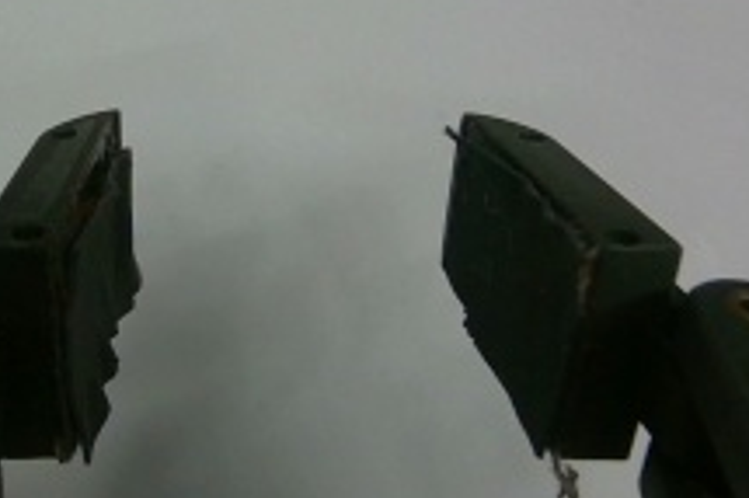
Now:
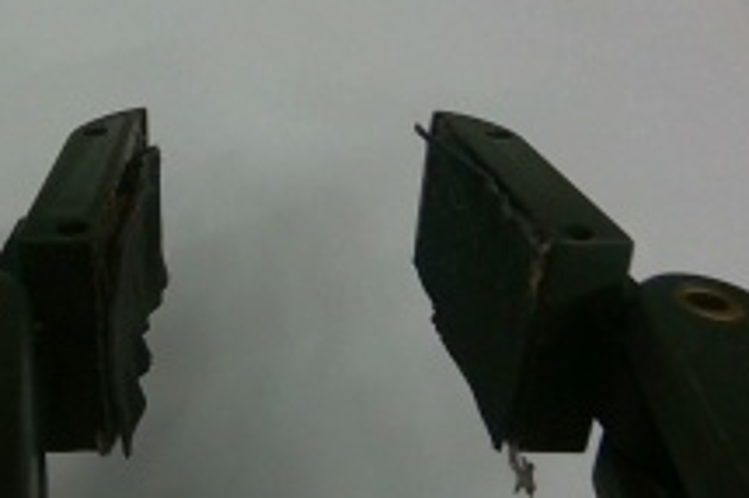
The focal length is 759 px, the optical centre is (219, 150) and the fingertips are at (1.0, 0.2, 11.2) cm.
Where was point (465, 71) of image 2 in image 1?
[514, 73]
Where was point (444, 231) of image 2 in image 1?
[475, 235]
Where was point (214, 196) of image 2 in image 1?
[232, 196]
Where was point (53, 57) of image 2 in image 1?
[70, 55]
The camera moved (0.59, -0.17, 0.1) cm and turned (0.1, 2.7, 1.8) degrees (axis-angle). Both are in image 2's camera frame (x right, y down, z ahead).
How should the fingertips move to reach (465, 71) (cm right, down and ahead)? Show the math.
Same point in image 1: (514, 73)
Lens distortion: small
Without the rotation = (514, 73) rotated by (-0.1, -2.7, -1.8) degrees = (471, 67)
Disparity in x = 471 - 465 = 6 px, too small to triangulate
Estimated depth ≈ 19.0 cm
Right of the camera = (x - centre x) · depth / focal length = (465 - 219) · 19.0 / 759 = 6.2 cm
Down from the camera = (y - centre y) · depth / focal length = (71 - 150) · 19.0 / 759 = -2.0 cm
Offset = (right, down, depth) - fingertips = (6.2, -2.0, 19.0) - (1.0, 0.2, 11.2) = (5.2, -2.2, 7.8) cm
If I closed now, would that point be between the fingertips? no
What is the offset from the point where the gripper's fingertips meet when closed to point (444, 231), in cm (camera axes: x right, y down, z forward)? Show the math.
Same point in image 1: (475, 235)
Lens distortion: small
Without the rotation = (475, 235) rotated by (-0.1, -2.7, -1.8) degrees = (438, 228)
Disparity in x = 438 - 444 = -6 px, too small to triangulate
Estimated depth ≈ 9.8 cm
Right of the camera = (x - centre x) · depth / focal length = (444 - 219) · 9.8 / 759 = 2.9 cm
Down from the camera = (y - centre y) · depth / focal length = (231 - 150) · 9.8 / 759 = 1.0 cm
Offset = (right, down, depth) - fingertips = (2.9, 1.0, 9.8) - (1.0, 0.2, 11.2) = (1.9, 0.8, -1.4) cm
If I closed now, would that point be between the fingertips? yes
